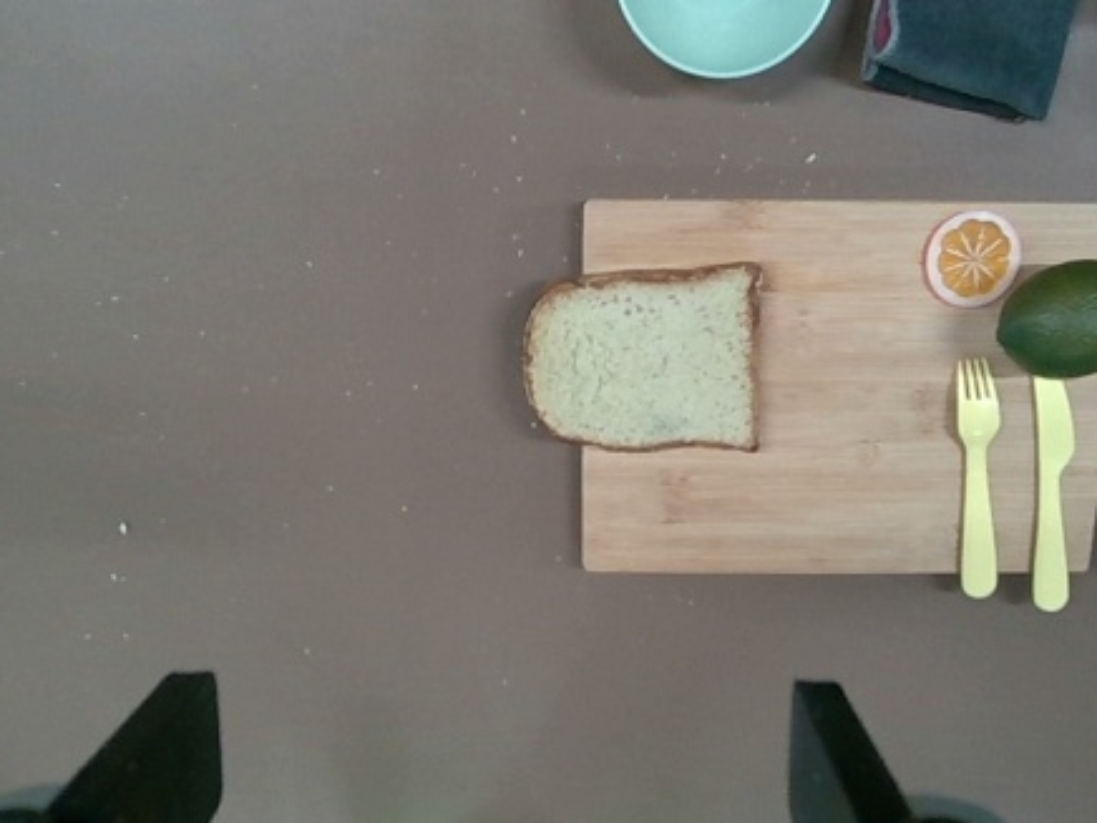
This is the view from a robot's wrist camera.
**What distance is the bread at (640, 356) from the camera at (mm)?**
Approx. 582 mm.

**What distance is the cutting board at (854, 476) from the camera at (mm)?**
Approx. 615 mm.

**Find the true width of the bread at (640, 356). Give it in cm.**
Approx. 13.7 cm.

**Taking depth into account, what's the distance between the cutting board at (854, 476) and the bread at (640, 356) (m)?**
Approx. 0.161 m.

